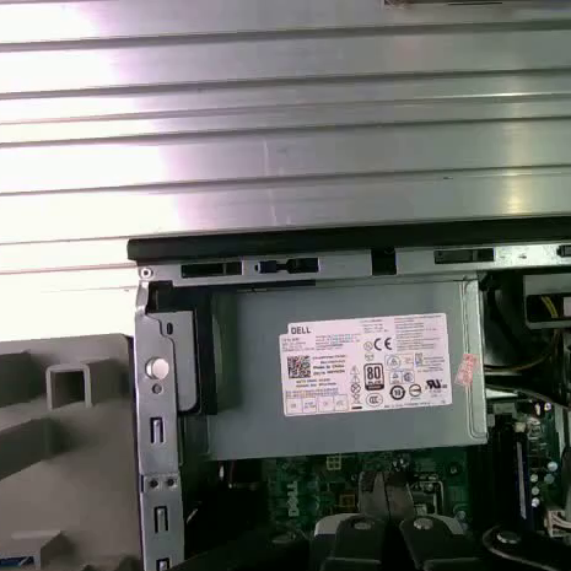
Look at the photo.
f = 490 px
[request] What would a ruler say the power supply is, lengthwise? Answer in centimetres.
[reply] 11
[request] Width of the power supply please. Answer in centimetres.
[reply] 8
